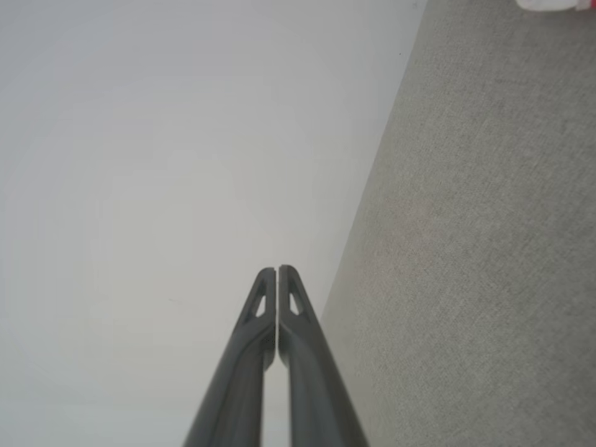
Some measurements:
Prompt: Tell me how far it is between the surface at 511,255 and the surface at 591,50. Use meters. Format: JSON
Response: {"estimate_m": 0.104}

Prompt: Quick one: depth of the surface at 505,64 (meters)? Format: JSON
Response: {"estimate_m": 0.196}

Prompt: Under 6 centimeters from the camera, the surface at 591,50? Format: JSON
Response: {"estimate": false}

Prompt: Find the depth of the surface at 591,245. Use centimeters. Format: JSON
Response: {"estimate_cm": 13.8}

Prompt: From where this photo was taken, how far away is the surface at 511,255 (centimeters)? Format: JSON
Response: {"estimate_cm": 17.6}

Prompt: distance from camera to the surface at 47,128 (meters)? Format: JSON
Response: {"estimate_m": 0.447}

